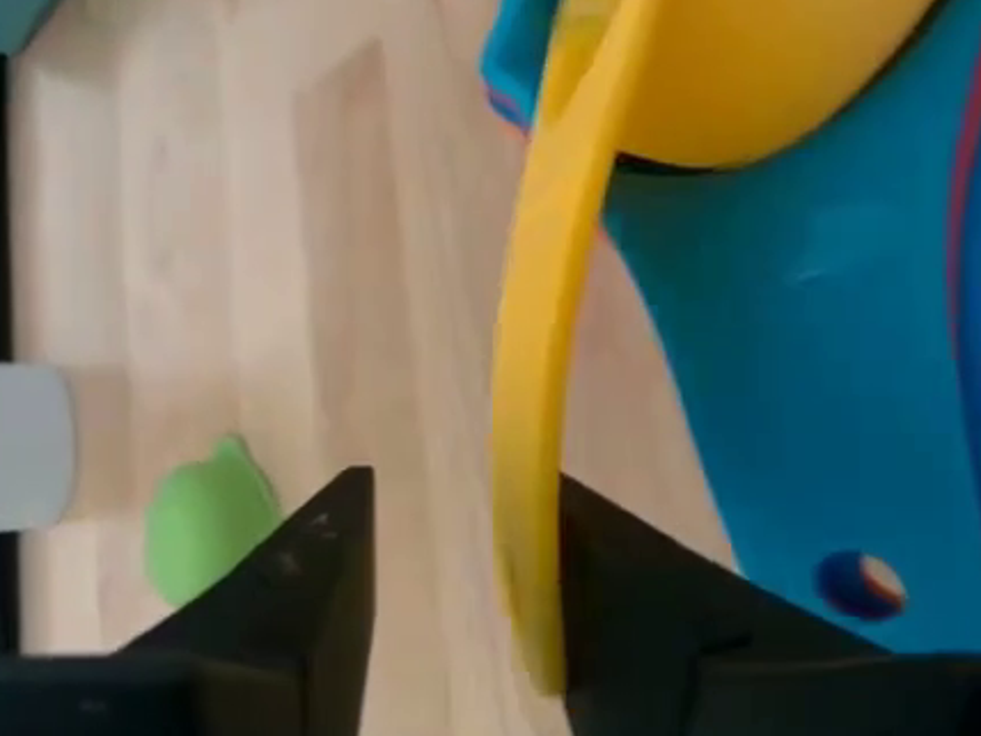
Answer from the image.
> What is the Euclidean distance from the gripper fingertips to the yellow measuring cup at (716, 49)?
6.8 centimetres.
